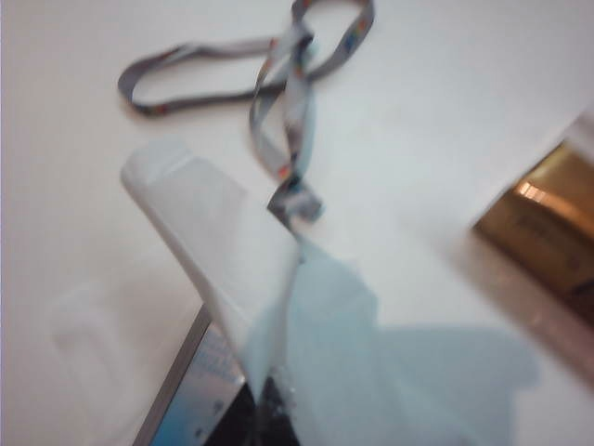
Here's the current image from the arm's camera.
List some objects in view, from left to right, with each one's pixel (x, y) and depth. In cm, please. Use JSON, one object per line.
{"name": "grey lanyard", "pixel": [284, 70], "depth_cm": 27.7}
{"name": "gold box", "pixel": [545, 221], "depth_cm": 18.6}

